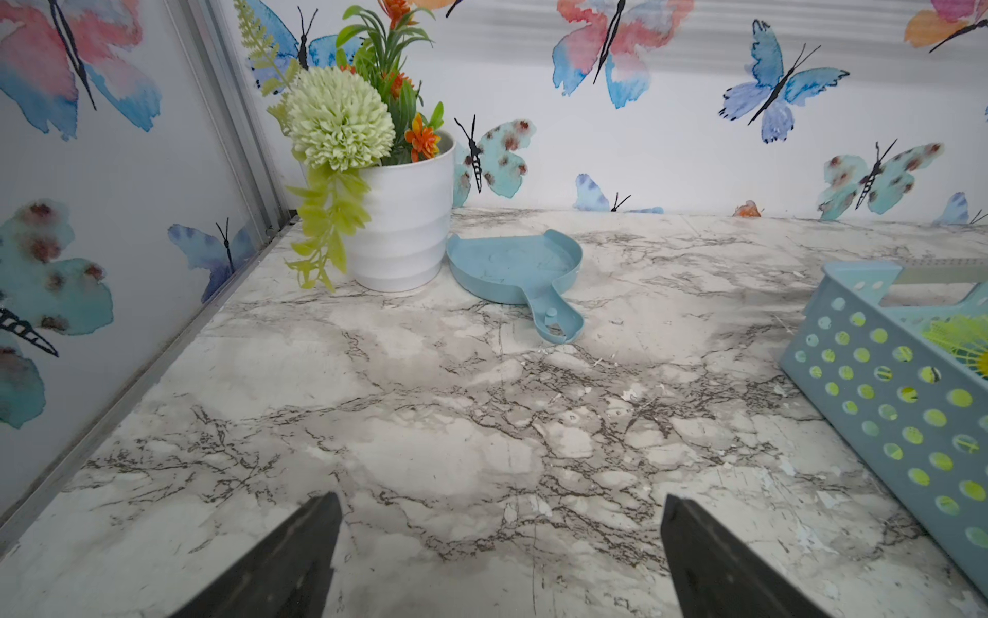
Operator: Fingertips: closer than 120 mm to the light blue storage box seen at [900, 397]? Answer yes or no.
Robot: no
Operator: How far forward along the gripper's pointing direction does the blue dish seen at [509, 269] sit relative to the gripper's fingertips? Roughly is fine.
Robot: 284 mm
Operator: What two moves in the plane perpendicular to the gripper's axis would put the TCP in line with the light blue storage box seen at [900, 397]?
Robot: right by 233 mm, then down by 42 mm
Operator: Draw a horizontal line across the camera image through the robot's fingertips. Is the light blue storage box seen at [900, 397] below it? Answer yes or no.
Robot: no
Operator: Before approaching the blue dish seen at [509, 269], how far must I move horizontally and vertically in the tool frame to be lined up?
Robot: right by 12 mm, then down by 37 mm
